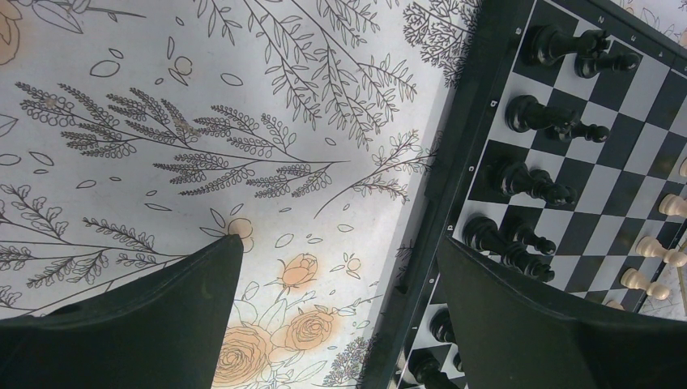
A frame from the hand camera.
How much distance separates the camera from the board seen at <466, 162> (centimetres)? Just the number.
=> 17.0
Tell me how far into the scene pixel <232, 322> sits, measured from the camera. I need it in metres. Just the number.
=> 0.169
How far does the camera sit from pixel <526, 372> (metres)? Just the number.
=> 0.077
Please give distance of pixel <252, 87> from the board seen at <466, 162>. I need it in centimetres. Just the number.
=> 10.5
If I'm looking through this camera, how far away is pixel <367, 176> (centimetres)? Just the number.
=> 16.9
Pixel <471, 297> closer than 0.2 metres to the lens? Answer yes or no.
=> Yes
